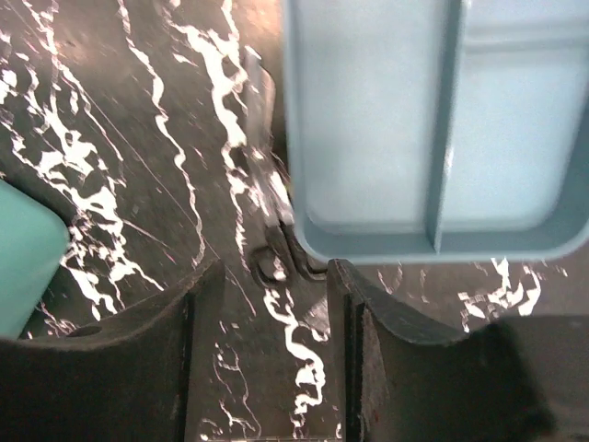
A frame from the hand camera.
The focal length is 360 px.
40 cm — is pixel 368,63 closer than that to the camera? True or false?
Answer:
True.
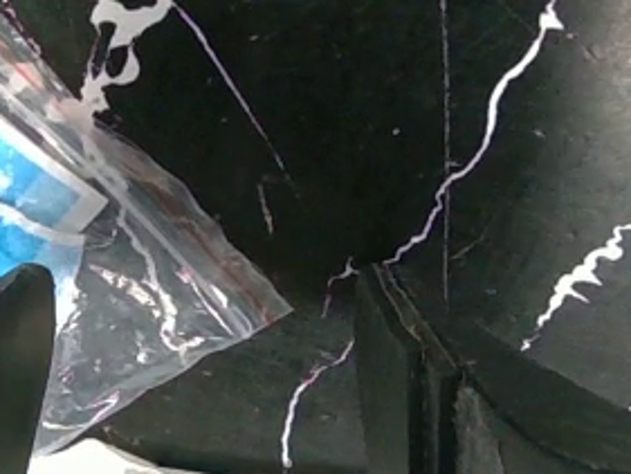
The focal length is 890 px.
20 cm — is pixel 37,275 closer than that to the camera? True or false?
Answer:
True.
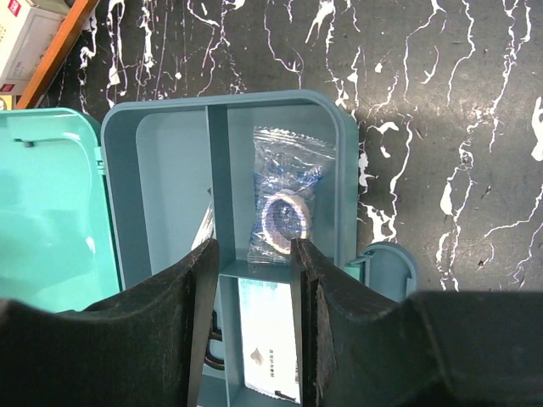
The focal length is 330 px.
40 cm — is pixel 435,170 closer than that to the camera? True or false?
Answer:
True.
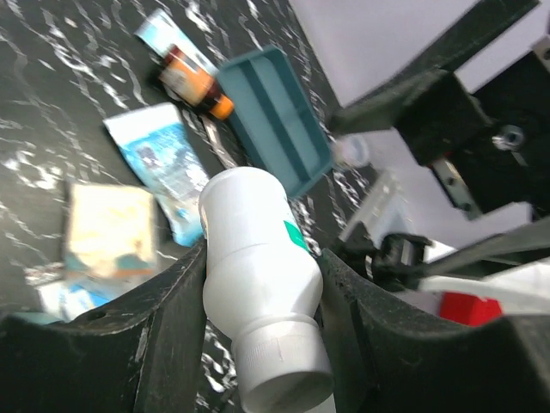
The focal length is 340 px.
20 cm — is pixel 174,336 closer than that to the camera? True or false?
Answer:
True.
